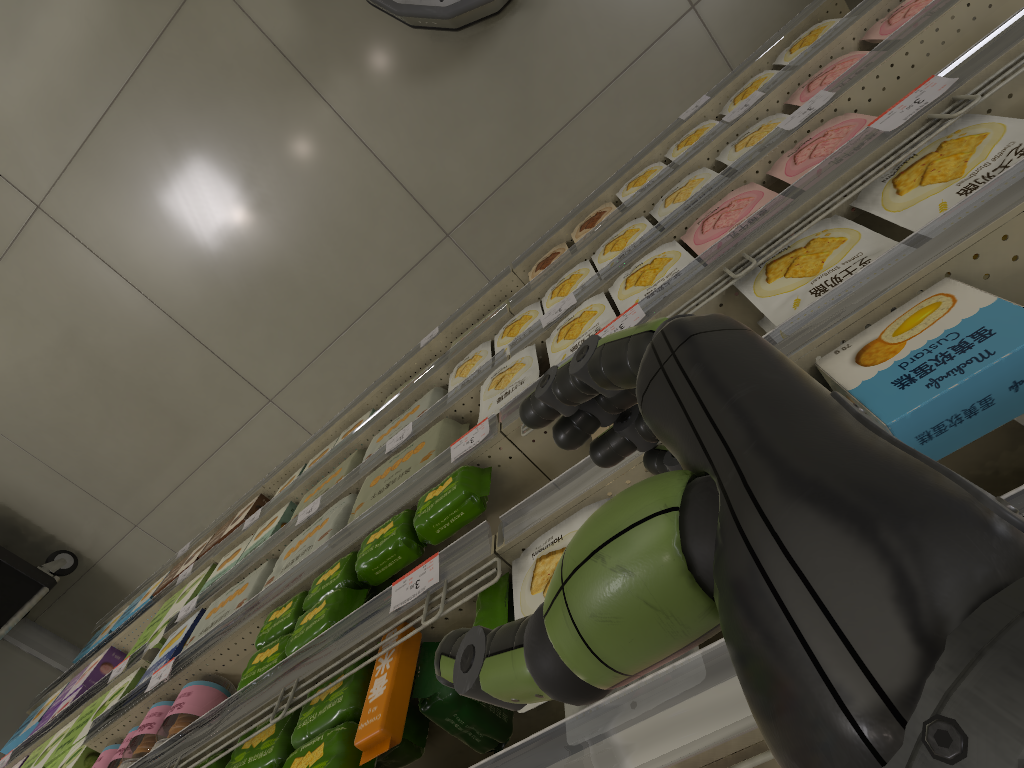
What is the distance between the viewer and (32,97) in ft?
4.609

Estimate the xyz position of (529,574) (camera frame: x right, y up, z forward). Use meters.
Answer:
(0.015, -0.167, 0.484)

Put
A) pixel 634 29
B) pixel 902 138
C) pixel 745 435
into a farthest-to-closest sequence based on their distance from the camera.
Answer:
pixel 634 29
pixel 902 138
pixel 745 435

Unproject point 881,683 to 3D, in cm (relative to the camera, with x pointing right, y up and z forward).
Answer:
(4.1, -3.3, 6.0)

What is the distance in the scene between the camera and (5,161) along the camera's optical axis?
1.475 meters

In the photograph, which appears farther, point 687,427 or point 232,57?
point 232,57

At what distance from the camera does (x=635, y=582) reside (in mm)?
95

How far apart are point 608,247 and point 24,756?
1.850 metres

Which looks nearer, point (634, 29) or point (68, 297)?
point (634, 29)

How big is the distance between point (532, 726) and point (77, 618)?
8.168ft

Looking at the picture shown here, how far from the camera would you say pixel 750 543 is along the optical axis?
0.079 metres

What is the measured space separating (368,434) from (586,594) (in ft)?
4.014

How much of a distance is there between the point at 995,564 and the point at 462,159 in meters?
1.525

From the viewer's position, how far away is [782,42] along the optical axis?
1.182 metres

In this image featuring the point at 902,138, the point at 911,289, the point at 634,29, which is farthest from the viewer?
the point at 634,29

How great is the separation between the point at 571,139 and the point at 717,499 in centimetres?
148.5

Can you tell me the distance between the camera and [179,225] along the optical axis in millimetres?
1540

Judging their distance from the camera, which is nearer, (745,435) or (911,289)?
(745,435)

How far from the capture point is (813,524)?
0.074 meters

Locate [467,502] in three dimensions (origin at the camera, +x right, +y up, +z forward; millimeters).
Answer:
(-55, -146, 677)

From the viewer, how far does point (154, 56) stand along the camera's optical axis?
4.455ft

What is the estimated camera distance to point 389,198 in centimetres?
149.6

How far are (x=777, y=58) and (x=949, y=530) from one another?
1435mm
